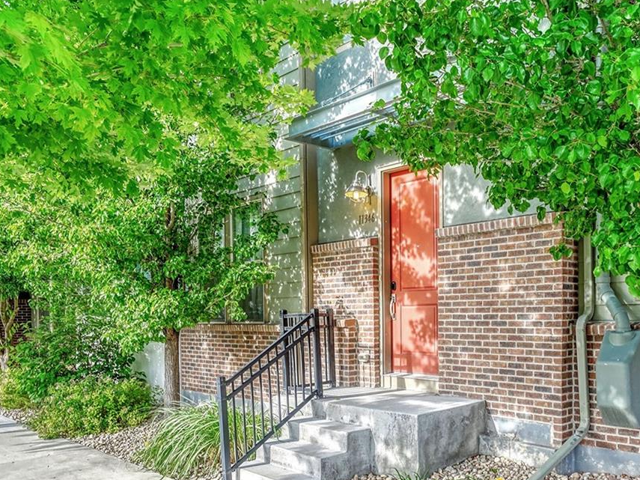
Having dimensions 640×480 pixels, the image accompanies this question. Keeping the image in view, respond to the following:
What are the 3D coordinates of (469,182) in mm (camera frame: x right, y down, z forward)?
(1450, -551, 5863)

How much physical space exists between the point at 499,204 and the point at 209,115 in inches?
83.4

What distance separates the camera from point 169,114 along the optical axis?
4253 mm

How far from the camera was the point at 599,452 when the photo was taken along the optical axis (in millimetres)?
4758

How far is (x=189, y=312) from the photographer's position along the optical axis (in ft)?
24.7

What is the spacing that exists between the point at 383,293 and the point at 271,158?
1.94 metres

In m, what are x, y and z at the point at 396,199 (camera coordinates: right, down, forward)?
(0.87, -0.45, 6.94)

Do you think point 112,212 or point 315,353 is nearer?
point 315,353

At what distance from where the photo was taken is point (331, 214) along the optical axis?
765 centimetres

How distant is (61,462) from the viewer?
702 centimetres

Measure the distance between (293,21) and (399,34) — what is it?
3.24 feet

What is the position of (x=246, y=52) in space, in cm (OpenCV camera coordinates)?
(-40, -107, 375)

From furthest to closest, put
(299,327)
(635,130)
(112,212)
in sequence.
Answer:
(112,212) > (299,327) > (635,130)

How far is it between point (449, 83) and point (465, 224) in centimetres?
266

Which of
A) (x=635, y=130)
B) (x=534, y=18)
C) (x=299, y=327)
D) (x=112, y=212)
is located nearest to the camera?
(x=635, y=130)

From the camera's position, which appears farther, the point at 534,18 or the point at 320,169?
the point at 320,169

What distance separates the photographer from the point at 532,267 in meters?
5.21

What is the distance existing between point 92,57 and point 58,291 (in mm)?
6037

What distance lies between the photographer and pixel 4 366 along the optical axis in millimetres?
13128

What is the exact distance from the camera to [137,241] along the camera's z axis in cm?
760

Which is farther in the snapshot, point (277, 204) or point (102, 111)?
point (277, 204)

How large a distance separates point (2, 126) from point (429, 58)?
252 cm

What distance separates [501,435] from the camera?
5.29m
